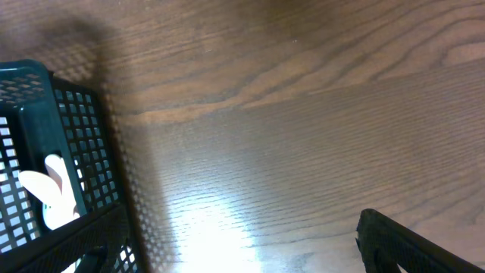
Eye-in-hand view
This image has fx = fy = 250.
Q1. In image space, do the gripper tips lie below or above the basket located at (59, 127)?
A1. Below

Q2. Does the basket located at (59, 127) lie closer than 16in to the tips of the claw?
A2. Yes

